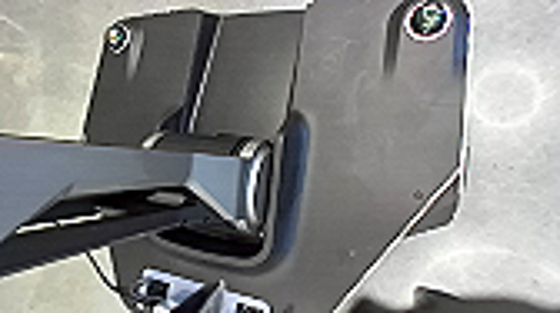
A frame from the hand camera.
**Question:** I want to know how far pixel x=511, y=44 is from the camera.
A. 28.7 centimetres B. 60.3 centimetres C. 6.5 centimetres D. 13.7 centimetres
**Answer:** B.

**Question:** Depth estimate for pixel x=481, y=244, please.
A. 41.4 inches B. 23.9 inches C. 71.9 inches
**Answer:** B.

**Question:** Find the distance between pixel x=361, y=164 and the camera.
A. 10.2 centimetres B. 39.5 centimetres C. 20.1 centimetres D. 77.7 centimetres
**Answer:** B.

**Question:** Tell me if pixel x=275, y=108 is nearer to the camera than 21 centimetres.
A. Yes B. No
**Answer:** B.

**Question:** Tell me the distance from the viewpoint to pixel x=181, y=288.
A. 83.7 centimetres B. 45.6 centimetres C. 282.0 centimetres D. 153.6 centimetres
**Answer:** B.

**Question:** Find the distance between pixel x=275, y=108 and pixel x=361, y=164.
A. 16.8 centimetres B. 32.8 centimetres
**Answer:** A.

